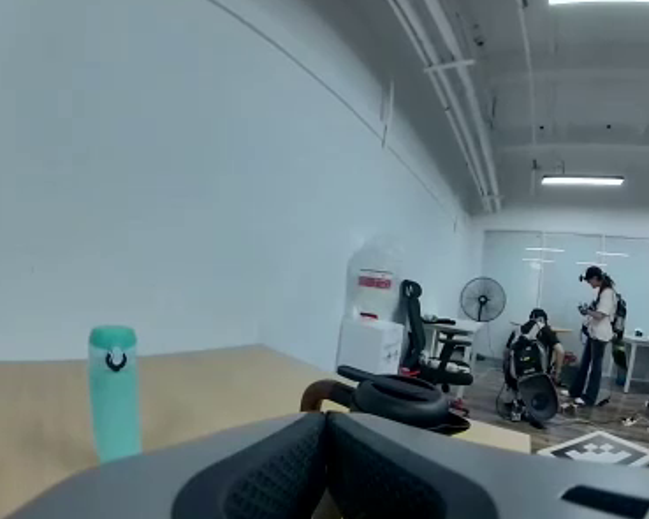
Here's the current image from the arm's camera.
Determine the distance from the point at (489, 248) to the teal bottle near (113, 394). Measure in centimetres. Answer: 595.1 centimetres
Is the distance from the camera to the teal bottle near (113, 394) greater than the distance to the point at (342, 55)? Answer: Nope
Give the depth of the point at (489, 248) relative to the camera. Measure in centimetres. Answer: 495.3 centimetres
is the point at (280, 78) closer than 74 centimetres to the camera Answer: Nope
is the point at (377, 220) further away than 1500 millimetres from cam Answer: Yep
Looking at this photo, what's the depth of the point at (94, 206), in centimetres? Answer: 65.3 centimetres
